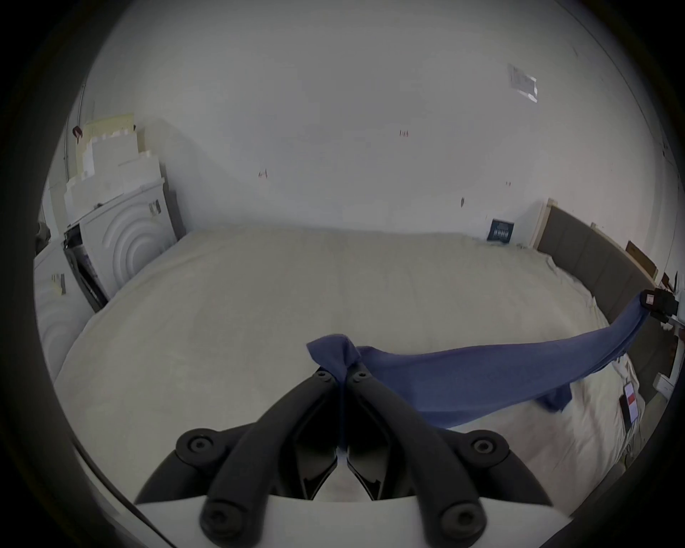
[request] What depth would a depth sensor at the camera report for the spot at pixel (216,257)? Answer in a sentence.
[reply] The camera is 26.0 in from the spot at pixel (216,257).
[request] Along the viewing direction, how far away is the spot at pixel (236,199)? Tell me briefly.
[reply] Roughly 36.1 in from the viewpoint.
[request] Tell me the distance from the viewpoint to the spot at pixel (239,313). Tell me briefly.
[reply] 17.5 in or so.
